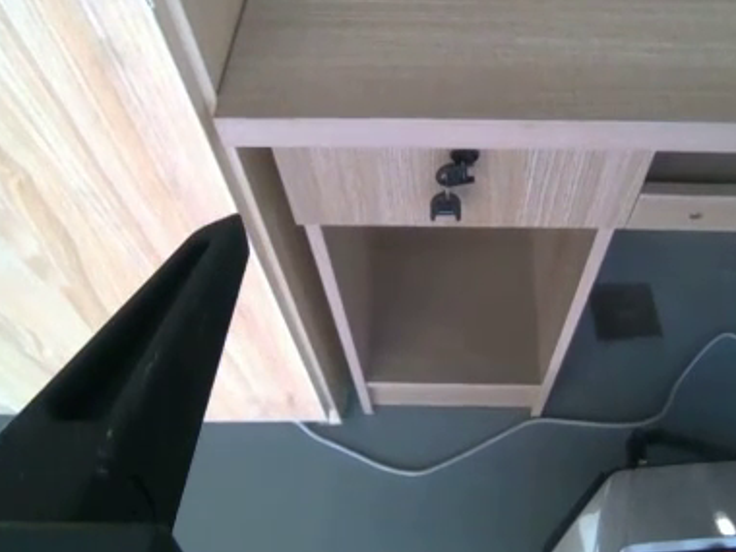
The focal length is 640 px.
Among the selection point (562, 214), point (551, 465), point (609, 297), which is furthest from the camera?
point (609, 297)

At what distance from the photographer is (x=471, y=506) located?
3.194 feet

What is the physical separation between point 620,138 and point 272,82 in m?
0.249

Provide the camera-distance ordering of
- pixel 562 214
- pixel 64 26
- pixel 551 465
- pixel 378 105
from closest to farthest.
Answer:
pixel 64 26
pixel 378 105
pixel 562 214
pixel 551 465

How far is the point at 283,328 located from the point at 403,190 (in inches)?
10.75

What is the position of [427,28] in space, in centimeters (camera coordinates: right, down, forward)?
(4.6, -18.8, 47.9)

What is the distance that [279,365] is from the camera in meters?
0.825

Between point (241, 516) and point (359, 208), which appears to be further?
point (241, 516)

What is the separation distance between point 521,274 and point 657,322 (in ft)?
0.910

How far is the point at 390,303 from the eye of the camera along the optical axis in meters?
1.032

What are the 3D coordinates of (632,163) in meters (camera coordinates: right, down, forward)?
(0.205, -0.086, 0.473)

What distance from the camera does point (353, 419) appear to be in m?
1.063

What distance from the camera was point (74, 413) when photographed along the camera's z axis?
0.090 m

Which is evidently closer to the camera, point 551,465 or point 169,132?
point 169,132

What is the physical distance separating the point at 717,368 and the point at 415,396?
523mm

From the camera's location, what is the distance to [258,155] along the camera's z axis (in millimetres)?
519

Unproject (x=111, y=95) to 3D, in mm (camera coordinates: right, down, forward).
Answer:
(-167, -119, 435)

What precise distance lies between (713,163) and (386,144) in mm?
277

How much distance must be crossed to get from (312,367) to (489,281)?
1.149ft

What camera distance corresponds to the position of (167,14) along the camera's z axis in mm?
391

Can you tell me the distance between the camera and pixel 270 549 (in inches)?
38.38

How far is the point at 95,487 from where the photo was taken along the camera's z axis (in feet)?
0.263
